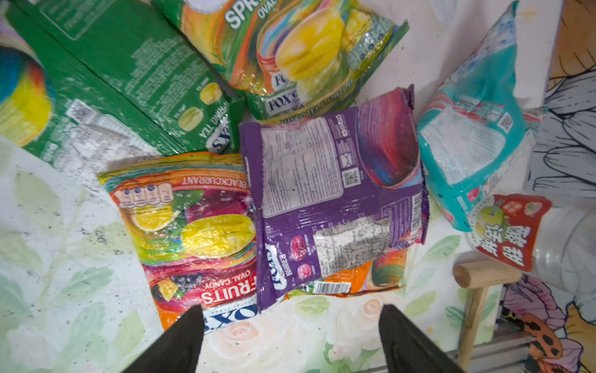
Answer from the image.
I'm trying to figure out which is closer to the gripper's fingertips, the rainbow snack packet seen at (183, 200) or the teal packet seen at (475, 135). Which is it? rainbow snack packet
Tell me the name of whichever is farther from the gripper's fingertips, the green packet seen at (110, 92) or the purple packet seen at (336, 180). green packet
